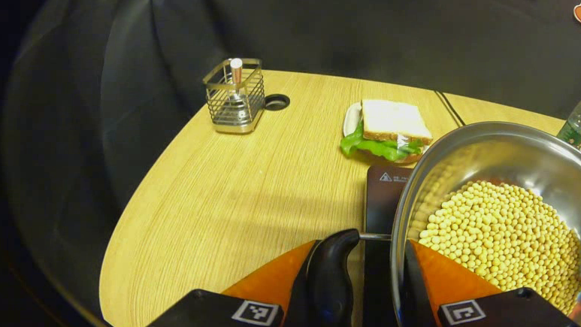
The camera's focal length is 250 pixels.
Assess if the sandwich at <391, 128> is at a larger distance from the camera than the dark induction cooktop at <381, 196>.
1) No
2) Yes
2
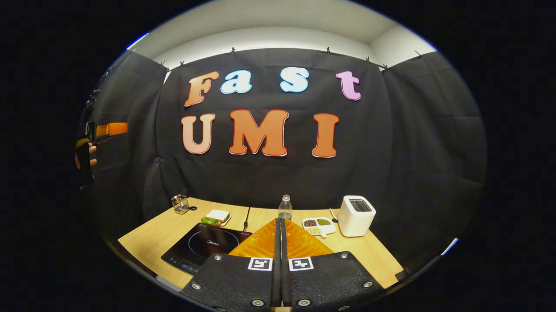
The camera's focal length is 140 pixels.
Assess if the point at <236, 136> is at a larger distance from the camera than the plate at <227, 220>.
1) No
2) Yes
2
